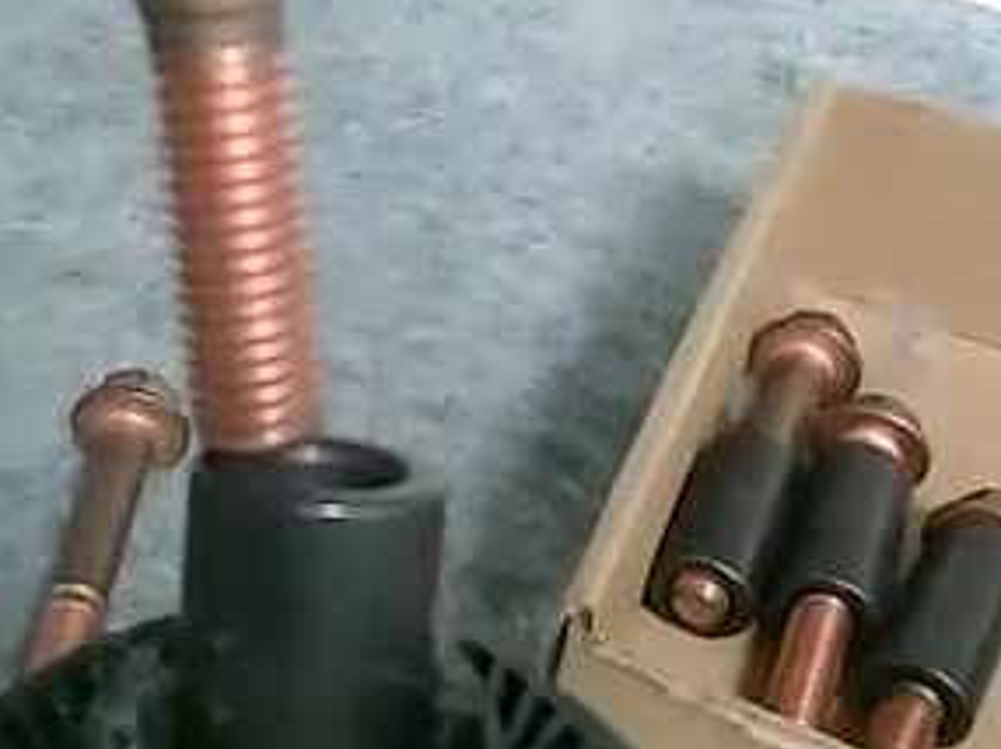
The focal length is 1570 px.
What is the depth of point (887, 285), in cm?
32.3
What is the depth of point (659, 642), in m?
0.25
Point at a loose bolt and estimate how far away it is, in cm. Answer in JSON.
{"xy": [92, 519], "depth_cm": 25.1}
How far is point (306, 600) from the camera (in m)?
0.11
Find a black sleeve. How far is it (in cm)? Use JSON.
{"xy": [306, 575], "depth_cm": 10.8}
